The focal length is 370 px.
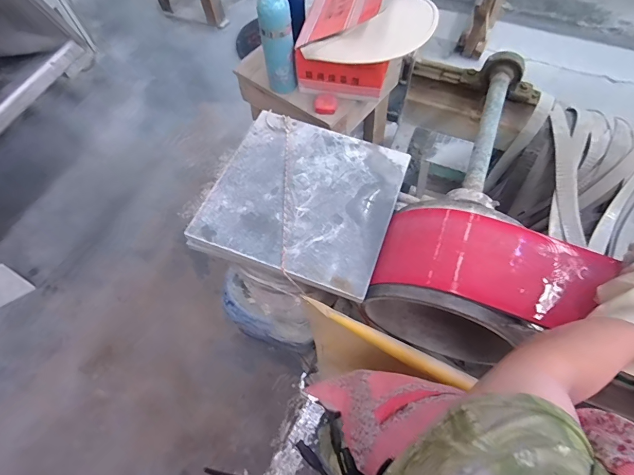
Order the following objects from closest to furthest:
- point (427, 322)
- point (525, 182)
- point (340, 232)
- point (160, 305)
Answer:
point (340, 232), point (427, 322), point (525, 182), point (160, 305)

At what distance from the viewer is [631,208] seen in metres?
0.893

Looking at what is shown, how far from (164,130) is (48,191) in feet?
1.822

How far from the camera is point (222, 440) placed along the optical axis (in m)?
1.164

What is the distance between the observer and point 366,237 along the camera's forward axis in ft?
2.050

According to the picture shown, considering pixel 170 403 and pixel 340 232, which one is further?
pixel 170 403

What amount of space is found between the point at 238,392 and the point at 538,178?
111.8 cm

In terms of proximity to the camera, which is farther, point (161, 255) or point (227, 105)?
point (227, 105)

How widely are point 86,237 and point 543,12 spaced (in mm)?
2544

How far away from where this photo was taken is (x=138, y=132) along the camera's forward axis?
1.732m

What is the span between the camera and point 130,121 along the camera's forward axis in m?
1.757

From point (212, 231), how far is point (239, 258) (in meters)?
0.064

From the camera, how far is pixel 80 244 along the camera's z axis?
55.25 inches

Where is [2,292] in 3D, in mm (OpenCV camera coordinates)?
(-1077, 188, 1267)

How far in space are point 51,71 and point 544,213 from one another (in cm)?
143.3

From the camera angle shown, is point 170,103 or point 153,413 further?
point 170,103

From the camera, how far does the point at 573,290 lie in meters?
0.518

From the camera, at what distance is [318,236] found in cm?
62.8

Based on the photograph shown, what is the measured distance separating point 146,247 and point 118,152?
0.550m

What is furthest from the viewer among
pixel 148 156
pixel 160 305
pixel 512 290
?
pixel 148 156

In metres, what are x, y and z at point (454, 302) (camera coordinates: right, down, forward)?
(0.194, 0.092, 0.524)

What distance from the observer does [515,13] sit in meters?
2.037

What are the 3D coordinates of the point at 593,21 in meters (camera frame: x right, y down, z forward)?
(1.479, -1.155, 1.978)
